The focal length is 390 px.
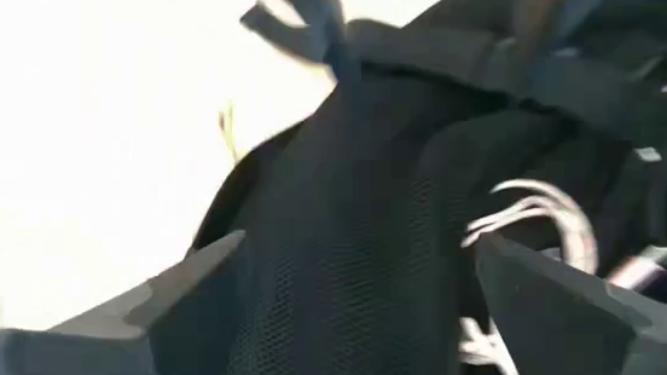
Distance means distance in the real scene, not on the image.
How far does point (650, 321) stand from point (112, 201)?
0.274 m

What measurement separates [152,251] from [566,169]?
0.251 meters

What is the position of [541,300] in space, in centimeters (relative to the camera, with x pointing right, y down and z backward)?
(4.1, 2.2, -7.7)

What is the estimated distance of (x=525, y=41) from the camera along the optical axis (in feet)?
0.540

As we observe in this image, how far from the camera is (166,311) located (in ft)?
0.203

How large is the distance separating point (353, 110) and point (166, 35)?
0.163 meters

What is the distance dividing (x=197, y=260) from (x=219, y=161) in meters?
0.204

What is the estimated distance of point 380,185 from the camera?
189 mm

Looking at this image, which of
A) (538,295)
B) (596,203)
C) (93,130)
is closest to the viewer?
(538,295)

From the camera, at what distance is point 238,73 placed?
293 mm

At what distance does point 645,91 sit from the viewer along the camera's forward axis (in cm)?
20.5

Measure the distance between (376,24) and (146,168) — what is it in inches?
7.08

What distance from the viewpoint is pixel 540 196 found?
0.199 metres

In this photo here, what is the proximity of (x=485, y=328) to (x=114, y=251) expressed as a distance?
0.221 meters

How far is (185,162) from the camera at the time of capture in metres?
0.271

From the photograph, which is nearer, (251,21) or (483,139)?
(483,139)

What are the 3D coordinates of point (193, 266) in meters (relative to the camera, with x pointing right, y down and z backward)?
(-0.028, 0.016, -0.080)

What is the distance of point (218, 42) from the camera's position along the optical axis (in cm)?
29.3

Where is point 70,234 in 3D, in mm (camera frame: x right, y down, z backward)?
(-166, 29, -244)

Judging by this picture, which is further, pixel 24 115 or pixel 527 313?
pixel 24 115

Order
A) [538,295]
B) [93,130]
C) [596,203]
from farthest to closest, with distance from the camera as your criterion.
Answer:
1. [93,130]
2. [596,203]
3. [538,295]

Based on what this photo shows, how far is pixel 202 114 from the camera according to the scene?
0.919 ft

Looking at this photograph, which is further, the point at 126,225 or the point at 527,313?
the point at 126,225
